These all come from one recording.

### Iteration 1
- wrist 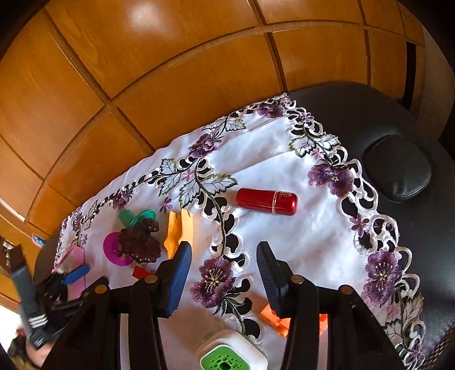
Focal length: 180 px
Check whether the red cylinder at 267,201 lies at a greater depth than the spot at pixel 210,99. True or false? False.
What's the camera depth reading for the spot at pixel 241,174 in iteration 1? 246 mm.
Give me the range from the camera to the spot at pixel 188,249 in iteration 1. 114 mm.

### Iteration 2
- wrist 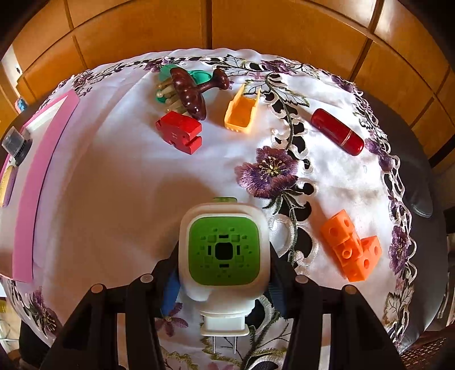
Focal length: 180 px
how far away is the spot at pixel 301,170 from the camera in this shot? 152 mm.
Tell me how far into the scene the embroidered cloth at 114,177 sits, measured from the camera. 143 mm.
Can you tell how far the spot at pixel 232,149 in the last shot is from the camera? 158 mm.
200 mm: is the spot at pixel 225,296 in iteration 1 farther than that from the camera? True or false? False.

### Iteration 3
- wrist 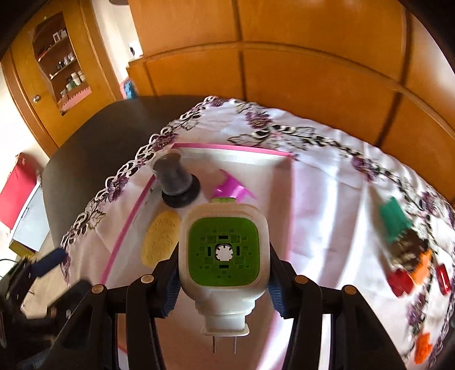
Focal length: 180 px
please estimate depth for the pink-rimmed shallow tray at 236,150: 252 mm.

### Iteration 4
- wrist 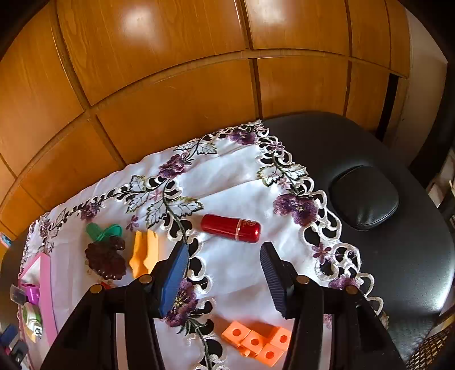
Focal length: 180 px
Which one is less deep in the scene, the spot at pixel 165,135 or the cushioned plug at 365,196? The cushioned plug at 365,196.
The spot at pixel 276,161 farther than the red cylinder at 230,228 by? 81 mm.
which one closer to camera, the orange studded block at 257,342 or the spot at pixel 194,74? The orange studded block at 257,342.
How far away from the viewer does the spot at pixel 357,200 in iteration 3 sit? 207 mm.
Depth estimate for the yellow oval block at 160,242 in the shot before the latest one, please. 179 mm.
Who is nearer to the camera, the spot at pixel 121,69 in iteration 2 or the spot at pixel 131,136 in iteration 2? The spot at pixel 131,136 in iteration 2.
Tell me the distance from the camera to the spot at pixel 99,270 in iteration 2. 108 mm.
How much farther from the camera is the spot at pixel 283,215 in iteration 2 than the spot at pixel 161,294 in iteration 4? 66 mm.
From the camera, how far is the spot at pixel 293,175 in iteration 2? 149 mm.
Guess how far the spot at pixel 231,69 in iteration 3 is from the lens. 369 mm.
